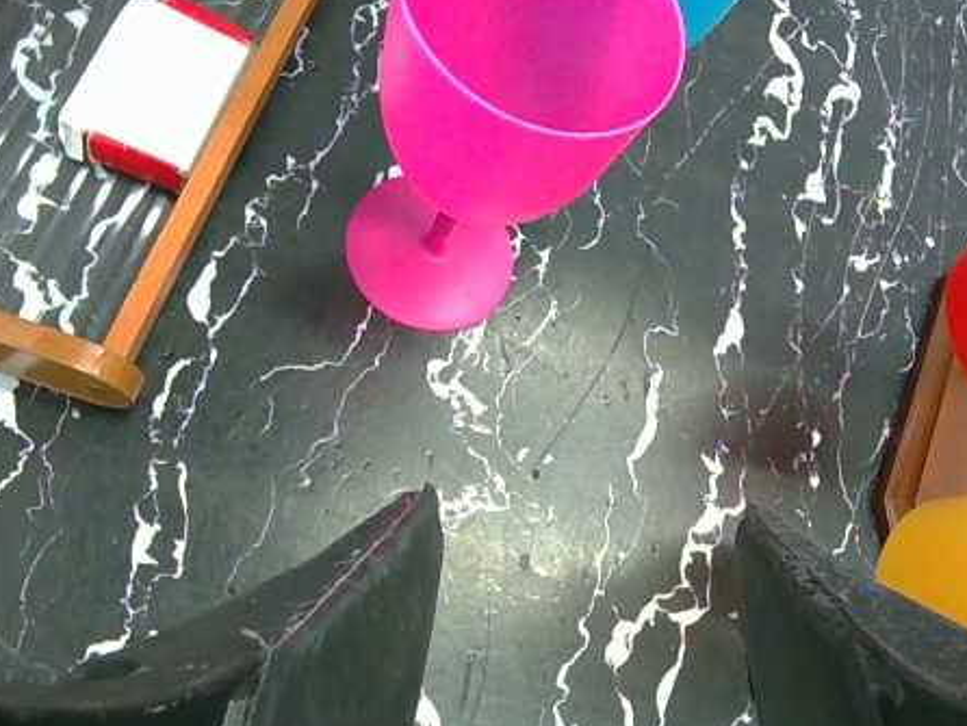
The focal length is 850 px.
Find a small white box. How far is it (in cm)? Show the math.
Position in the image: (144, 107)
Edge pixels: (92, 59), (214, 121)
Span in the image = √((214 - 92)² + (121 - 59)²) = 137 px
Physical span ≈ 5.0 cm
Depth = focal length · physical span / span in the image = 850 · 5.0 / 137 = 31.0 cm
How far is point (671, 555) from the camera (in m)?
0.39
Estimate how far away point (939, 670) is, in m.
0.07
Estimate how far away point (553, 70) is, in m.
0.29
